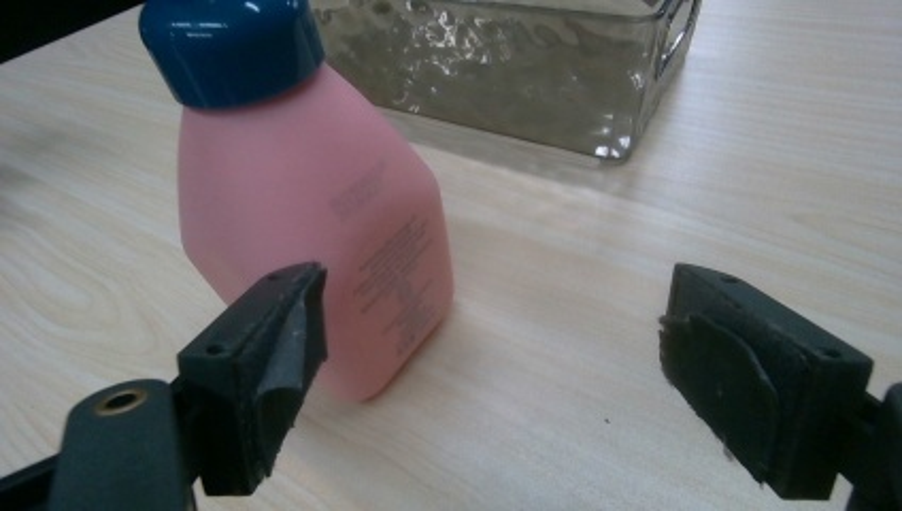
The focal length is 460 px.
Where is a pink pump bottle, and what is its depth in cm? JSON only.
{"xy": [309, 186], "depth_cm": 11.4}
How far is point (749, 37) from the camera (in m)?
0.334
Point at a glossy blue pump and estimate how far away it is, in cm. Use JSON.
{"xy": [237, 47], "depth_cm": 9.6}
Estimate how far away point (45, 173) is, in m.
0.309
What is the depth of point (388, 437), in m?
0.162
